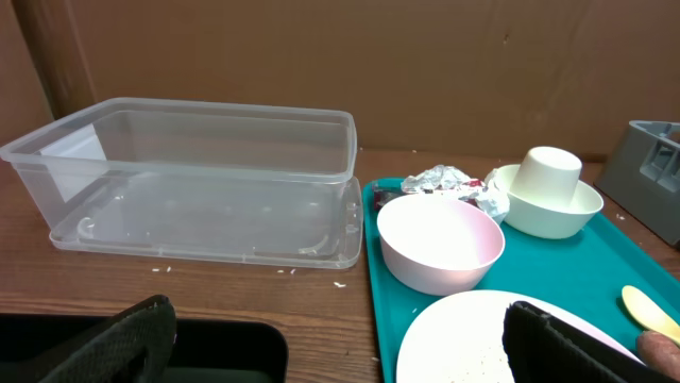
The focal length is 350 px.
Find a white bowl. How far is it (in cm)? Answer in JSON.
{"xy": [442, 239], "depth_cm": 37.4}
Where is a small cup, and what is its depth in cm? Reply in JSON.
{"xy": [546, 179], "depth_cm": 38.4}
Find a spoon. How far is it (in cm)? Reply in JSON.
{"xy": [645, 312], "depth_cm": 30.4}
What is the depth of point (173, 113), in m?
0.435
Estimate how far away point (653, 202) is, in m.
0.437
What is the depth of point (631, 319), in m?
0.307
